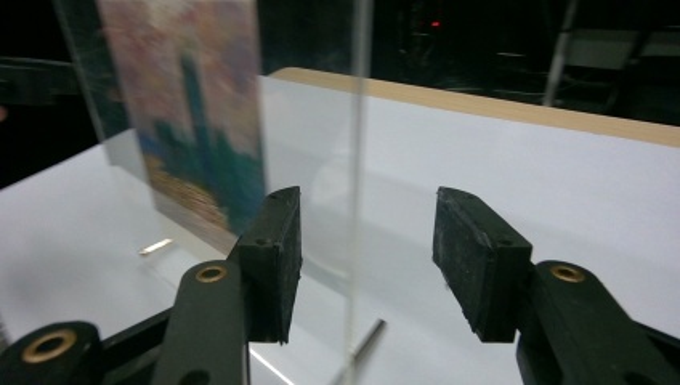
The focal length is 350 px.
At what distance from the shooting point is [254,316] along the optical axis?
0.070 m

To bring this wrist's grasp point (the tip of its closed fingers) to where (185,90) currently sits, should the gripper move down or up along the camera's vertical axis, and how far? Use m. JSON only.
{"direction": "up", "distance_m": 0.052}

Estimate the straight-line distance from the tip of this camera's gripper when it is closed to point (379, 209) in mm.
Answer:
232

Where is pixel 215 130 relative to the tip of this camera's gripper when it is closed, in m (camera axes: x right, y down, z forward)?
(-0.064, -0.034, 0.044)

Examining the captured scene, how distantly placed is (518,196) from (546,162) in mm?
66

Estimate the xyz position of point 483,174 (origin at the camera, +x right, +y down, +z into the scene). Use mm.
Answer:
(150, -19, 362)

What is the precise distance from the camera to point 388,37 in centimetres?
199.2

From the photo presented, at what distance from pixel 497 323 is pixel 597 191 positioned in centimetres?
32.2

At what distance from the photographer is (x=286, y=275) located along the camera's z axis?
7.5cm

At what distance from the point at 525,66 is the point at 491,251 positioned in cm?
213.7

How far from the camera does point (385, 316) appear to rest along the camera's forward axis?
0.253 metres

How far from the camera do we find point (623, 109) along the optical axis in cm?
88.5

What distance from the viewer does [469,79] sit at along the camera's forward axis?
1979 millimetres

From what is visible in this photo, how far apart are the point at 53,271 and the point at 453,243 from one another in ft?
1.305

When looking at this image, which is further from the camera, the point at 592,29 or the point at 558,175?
the point at 592,29

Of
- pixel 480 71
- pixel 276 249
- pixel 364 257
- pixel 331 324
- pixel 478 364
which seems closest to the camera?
pixel 276 249

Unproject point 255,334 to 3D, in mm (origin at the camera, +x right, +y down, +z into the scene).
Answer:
(-17, 30, 72)

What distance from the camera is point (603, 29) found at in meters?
1.360

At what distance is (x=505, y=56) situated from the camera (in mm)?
1857

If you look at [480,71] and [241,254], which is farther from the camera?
[480,71]

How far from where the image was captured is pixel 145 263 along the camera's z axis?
1.076 feet

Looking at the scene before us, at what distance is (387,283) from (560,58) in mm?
1585

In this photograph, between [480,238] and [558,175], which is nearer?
[480,238]

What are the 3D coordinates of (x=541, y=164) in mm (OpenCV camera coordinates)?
(210, -29, 361)

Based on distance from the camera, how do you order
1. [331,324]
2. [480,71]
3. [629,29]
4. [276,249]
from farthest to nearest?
[480,71] → [629,29] → [331,324] → [276,249]

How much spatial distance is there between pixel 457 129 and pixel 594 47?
135.6cm

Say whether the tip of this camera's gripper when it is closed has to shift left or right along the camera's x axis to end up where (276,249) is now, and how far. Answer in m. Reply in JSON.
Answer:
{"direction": "left", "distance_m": 0.021}
